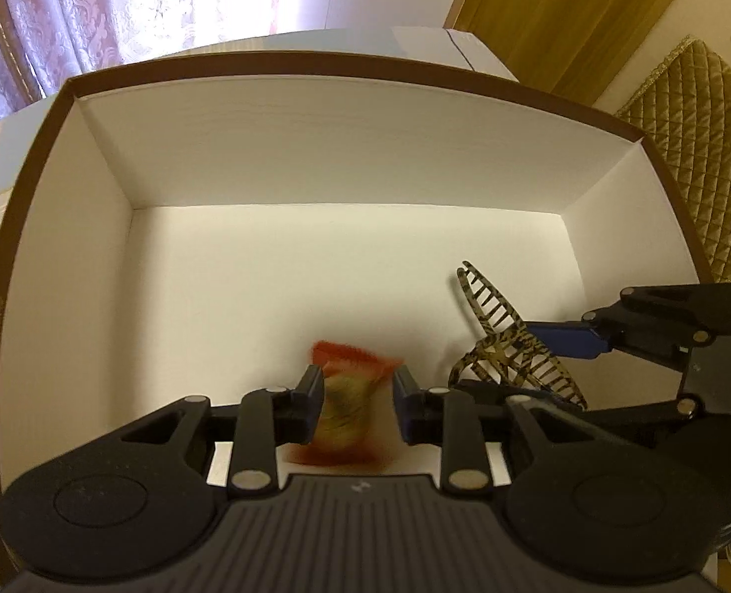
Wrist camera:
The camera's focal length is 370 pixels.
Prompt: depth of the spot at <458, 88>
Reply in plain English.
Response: Approximately 6.1 inches.

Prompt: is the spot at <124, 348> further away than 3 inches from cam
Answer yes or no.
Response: yes

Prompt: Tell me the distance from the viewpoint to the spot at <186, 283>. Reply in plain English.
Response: About 8.1 inches.

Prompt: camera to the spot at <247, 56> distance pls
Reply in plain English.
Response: Roughly 5.1 inches.

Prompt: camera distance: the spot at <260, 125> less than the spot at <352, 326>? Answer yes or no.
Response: yes

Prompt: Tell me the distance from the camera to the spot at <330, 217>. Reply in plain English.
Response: It's roughly 9.4 inches from the lens.

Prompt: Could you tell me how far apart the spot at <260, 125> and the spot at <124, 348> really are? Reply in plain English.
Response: The distance is about 5.8 inches.

